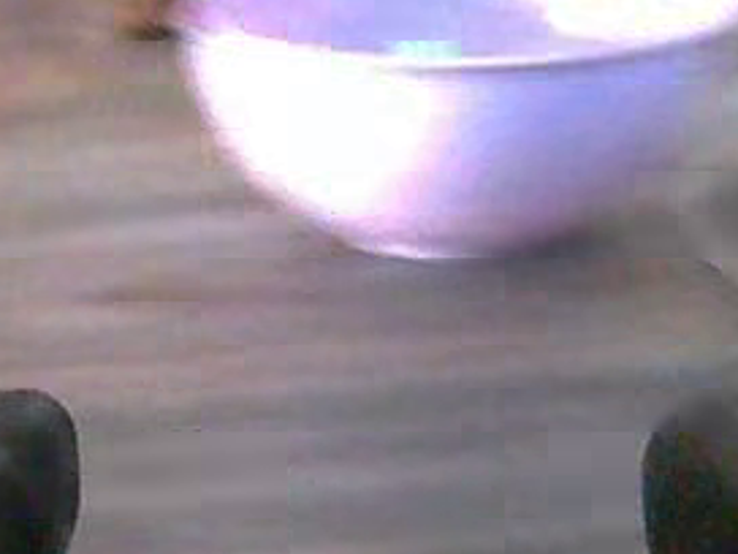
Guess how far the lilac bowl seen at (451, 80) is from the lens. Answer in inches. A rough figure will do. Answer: About 9 inches.
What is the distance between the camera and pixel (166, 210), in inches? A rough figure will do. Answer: It's about 13 inches away.
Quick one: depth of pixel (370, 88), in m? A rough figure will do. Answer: The depth is 0.24 metres.
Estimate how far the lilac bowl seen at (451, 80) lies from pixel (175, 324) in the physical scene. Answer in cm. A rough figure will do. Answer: They're about 9 centimetres apart.
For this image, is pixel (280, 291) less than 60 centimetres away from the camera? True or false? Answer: True
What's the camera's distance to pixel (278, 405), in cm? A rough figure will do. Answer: Around 23 centimetres.
